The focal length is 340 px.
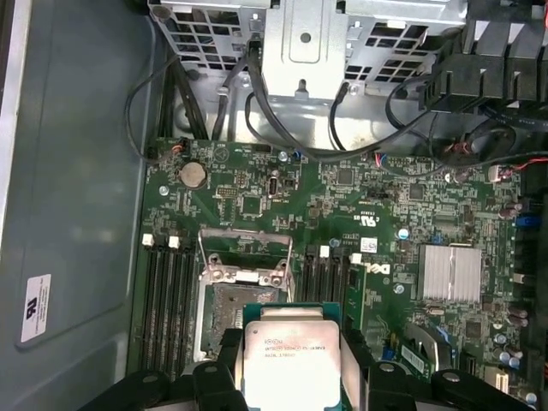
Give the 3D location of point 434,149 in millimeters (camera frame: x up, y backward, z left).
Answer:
(49, -275, -133)

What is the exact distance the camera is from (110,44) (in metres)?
0.210

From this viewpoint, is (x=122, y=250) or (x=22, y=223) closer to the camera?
(x=22, y=223)

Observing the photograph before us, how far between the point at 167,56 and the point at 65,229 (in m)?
0.173

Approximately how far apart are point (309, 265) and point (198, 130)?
146 millimetres

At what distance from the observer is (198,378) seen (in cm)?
10.3

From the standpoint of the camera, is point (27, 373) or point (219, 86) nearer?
point (27, 373)

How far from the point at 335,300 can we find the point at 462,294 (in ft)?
0.318

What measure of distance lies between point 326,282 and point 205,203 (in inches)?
4.54

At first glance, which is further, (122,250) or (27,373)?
(122,250)

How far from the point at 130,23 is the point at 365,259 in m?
0.244

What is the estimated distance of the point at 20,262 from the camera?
0.494 feet

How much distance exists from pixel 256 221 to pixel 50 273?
145 millimetres

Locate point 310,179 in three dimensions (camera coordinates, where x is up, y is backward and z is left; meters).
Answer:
(0.024, -0.275, -0.031)

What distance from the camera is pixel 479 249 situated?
10.28 inches

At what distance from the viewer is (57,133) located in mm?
162

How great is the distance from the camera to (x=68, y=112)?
6.68 inches

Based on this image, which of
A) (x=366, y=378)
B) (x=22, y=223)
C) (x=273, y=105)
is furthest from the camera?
(x=273, y=105)

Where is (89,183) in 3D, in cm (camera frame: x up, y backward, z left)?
(1.5, -19.9, 10.8)

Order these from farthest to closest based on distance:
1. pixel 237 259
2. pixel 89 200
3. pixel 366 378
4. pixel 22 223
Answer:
1. pixel 237 259
2. pixel 89 200
3. pixel 22 223
4. pixel 366 378

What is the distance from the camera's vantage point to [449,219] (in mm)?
272

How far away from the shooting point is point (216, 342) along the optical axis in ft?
0.873

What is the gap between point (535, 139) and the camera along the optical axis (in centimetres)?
26.7
